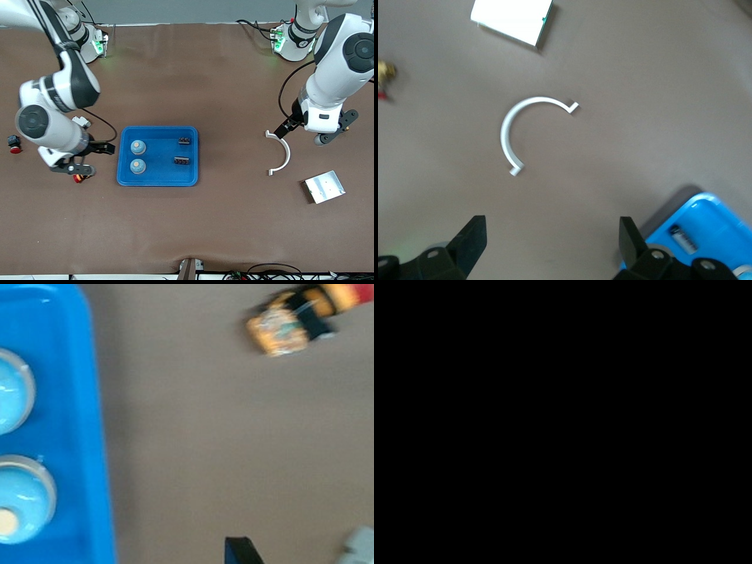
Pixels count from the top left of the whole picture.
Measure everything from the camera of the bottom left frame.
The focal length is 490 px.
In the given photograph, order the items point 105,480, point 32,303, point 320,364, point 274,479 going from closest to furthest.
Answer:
1. point 32,303
2. point 105,480
3. point 320,364
4. point 274,479

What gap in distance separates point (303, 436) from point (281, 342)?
8.7 cm

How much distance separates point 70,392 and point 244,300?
5.50 inches

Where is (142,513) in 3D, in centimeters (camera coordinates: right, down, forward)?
(-3.6, 7.0, 39.4)

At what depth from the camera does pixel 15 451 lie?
0.36m

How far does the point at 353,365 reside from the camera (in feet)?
1.22

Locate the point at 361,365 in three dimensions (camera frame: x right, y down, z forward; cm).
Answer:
(12.5, -4.4, 37.2)

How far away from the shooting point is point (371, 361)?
372mm

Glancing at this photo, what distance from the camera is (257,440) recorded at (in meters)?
0.38

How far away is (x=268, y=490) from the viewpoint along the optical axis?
40.0 cm

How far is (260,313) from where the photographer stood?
13.11 inches

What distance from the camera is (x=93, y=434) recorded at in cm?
33.3

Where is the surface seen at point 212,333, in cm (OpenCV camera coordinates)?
(1.8, -6.5, 35.0)

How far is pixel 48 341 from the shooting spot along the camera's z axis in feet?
1.09

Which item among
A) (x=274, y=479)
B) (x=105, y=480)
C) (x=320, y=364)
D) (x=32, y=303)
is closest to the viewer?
(x=32, y=303)

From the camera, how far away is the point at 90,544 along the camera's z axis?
0.38 meters

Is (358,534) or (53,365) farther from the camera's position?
(358,534)

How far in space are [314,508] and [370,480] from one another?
0.05 m

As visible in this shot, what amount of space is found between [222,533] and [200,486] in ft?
0.15

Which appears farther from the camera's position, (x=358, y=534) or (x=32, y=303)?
(x=358, y=534)

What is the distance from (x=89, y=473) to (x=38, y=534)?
8.6 cm

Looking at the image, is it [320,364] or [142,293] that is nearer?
[142,293]

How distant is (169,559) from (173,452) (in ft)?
0.31
